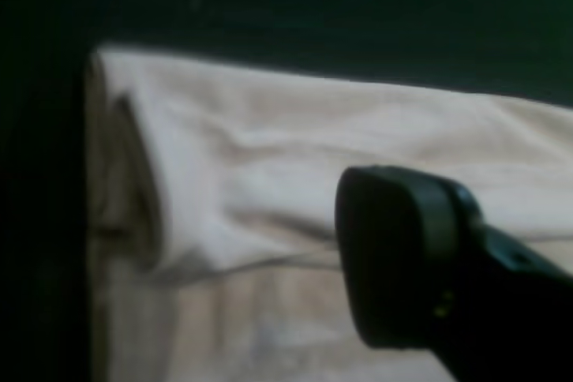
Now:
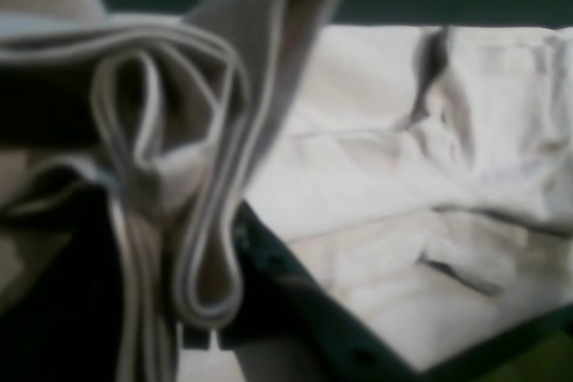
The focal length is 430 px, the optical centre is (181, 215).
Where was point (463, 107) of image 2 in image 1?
out of view
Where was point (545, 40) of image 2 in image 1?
out of view
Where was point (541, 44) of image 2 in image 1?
out of view
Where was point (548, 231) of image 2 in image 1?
out of view
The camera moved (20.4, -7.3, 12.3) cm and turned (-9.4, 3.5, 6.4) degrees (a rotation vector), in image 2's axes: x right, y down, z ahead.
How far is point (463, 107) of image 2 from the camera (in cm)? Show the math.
Same point in image 1: out of view, so can't triangulate
Estimated depth ~ 22.5 cm
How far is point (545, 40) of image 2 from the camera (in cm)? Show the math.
Same point in image 1: out of view, so can't triangulate
Estimated depth ~ 26.7 cm
